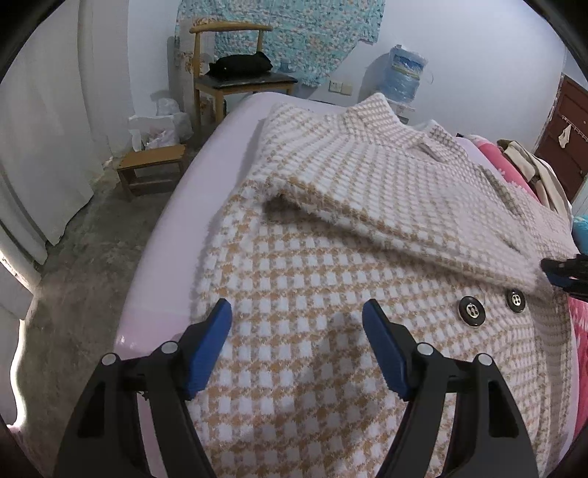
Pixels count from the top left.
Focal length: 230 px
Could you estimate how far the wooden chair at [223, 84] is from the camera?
66.1 cm
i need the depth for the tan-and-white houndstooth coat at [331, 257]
14.1 cm
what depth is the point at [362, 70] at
112.8 cm
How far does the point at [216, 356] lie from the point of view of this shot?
8.4 cm
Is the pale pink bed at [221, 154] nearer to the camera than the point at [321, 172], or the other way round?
the point at [321, 172]
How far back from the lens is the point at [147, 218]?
72.0 cm
